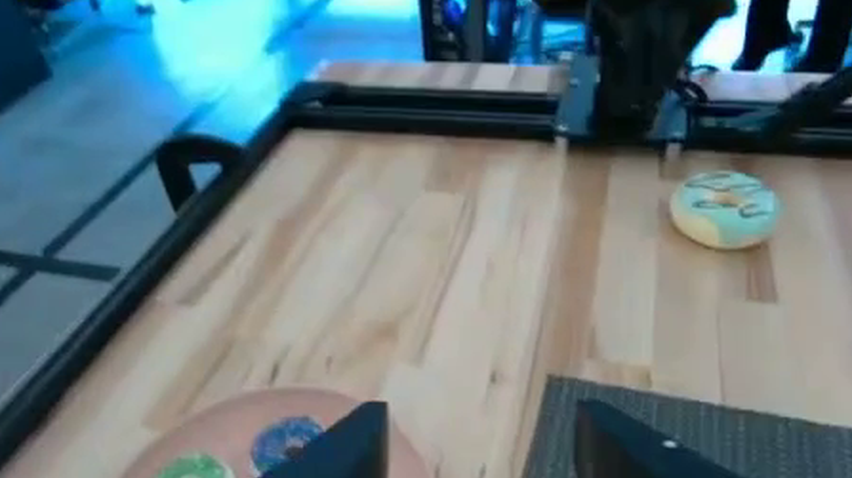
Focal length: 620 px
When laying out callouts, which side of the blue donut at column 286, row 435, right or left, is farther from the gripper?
left

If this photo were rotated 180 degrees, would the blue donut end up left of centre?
no

